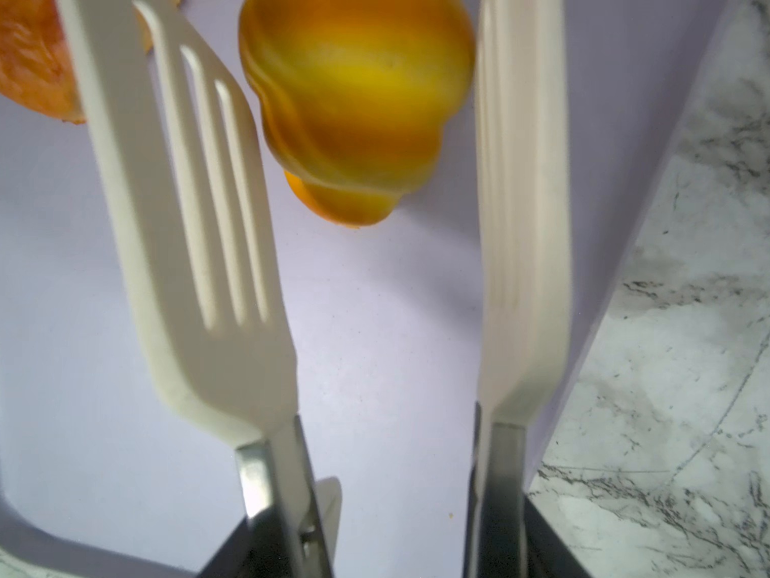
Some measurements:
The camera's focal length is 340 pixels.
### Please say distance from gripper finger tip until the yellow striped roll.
about 3.7 inches

